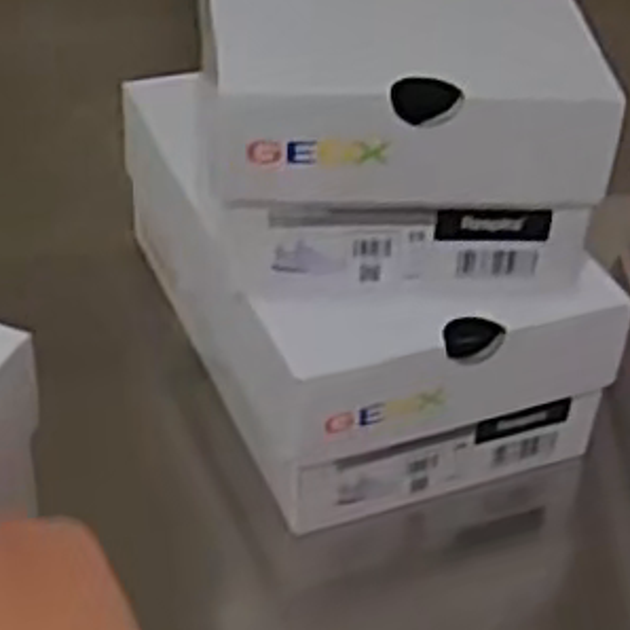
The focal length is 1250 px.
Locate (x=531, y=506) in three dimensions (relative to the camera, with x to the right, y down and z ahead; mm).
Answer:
(114, 101, 655)

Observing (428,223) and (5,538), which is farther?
(428,223)

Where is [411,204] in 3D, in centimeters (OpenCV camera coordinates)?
(4.2, -4.8, 54.5)

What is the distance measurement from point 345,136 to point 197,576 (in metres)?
0.305

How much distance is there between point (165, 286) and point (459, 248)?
0.213m

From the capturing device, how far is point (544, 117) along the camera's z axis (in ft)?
1.691

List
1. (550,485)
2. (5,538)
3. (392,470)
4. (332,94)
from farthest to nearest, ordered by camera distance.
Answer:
(550,485), (392,470), (332,94), (5,538)

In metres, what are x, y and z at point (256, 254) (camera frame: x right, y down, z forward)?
(-0.026, -0.027, 0.557)

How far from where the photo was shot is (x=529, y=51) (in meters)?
0.535

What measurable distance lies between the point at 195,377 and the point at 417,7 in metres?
0.245

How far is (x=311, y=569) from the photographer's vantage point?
0.619 meters

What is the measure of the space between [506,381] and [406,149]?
12.9cm

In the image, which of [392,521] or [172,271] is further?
[172,271]

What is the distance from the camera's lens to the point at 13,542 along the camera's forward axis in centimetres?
40.5

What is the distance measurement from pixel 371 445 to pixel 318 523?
0.167 ft

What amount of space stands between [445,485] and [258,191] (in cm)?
18.3

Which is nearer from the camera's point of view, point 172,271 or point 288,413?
point 288,413

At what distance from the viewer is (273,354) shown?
0.545 metres

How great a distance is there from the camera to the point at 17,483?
1.815 ft

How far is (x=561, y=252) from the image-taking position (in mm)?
569

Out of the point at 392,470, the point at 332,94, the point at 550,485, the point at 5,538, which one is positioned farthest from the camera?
the point at 550,485

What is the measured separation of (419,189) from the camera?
0.538 meters

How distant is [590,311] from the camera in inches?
22.95
